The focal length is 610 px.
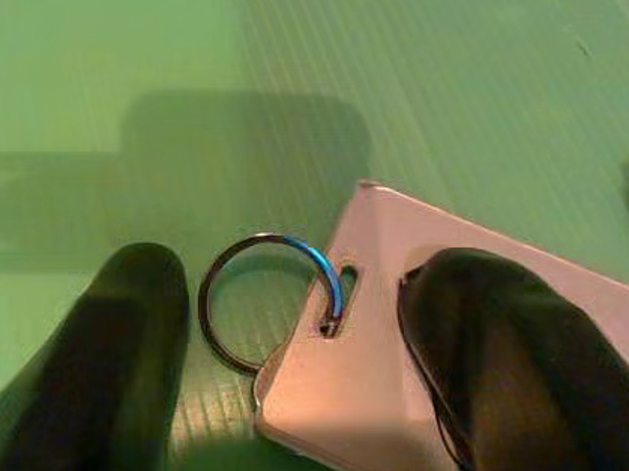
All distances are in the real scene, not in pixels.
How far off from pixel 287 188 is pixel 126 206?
32 mm

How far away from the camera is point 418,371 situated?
0.10m

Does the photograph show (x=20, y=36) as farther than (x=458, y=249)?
Yes

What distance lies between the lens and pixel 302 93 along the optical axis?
0.13m

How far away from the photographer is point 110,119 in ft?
0.41

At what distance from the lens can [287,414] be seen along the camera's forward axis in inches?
3.72

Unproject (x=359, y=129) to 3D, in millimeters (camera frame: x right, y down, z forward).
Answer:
(10, -23, 133)

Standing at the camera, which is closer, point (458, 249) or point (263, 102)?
point (458, 249)

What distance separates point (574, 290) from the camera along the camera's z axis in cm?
11.3

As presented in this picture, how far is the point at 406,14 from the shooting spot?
148mm

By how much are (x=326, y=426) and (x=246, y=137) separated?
62mm

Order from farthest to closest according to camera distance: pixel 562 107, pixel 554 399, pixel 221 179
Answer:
pixel 562 107 > pixel 221 179 > pixel 554 399

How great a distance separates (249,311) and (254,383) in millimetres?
17

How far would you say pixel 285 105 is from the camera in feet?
0.43

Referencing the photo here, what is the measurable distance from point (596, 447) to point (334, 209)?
6.9 cm

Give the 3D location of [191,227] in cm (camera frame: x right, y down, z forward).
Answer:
(-2.4, -0.1, 11.7)

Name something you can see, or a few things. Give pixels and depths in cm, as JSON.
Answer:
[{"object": "white tag", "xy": [365, 381], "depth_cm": 9.9}]

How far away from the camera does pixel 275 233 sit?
0.380 ft
